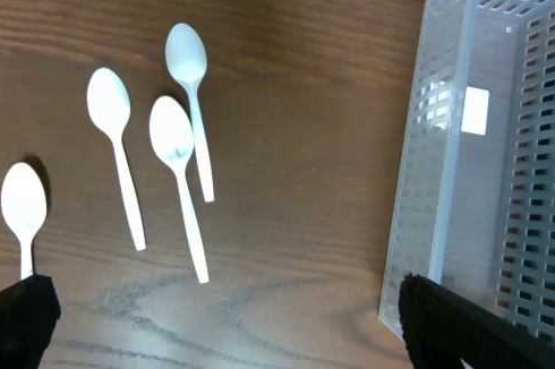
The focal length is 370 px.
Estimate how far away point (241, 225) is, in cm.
33.6
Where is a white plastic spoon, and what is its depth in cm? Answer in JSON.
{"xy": [187, 62], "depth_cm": 33.7}
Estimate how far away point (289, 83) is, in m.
0.350
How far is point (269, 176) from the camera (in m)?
0.341
